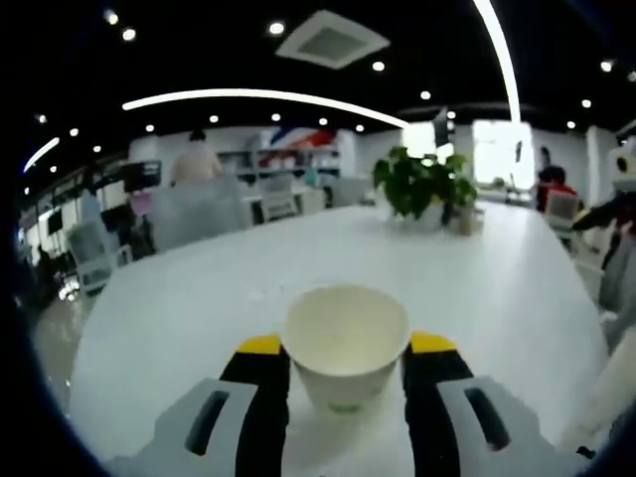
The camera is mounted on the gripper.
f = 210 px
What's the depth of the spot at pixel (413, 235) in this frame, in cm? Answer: About 68.5cm from the camera.
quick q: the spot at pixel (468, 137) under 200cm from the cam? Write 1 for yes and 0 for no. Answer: 0
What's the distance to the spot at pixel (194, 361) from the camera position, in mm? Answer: 198mm or so.
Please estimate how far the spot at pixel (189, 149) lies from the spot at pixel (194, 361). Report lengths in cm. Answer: Close to 235.6cm.
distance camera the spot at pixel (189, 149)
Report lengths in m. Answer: I'd estimate 1.671m.
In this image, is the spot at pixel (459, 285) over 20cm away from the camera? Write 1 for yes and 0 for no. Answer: 1
